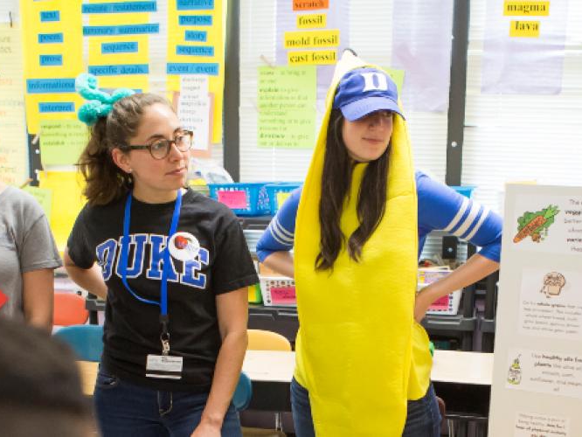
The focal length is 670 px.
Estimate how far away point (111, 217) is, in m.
1.602
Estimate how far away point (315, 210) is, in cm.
164.2
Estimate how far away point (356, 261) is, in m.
1.565
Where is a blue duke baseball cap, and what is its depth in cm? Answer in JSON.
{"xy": [365, 93], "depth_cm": 157.5}
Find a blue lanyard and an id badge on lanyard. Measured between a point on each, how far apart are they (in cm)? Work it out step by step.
Blue lanyard: pixel (162, 256), depth ~ 153.4 cm
Id badge on lanyard: pixel (152, 359), depth ~ 152.8 cm
Difference across the image ~ 23.7 cm
Depth difference = 153.4 - 152.8 = 0.6 cm
Straight-line distance = sqrt(difference across the image**2 + depth difference**2) = sqrt(23.7**2 + 0.6**2) = 23.7 cm
